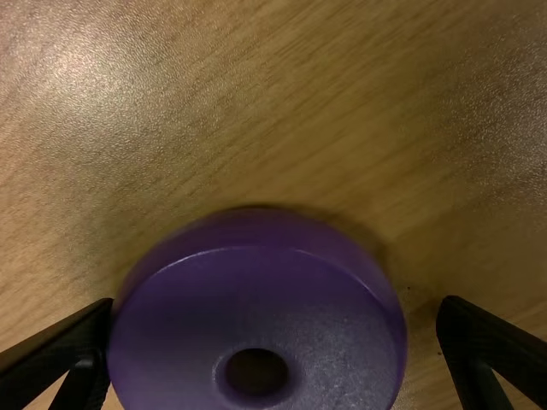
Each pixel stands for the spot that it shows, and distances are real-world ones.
Straight-line distance, pixel (111,317) to pixel (131,216): 2.5 centimeters.
In camera coordinates, pixel (528,68) has a depth of 7.5 centimeters.
The estimated depth of pixel (146,159) from the camera is 8.2 centimeters.
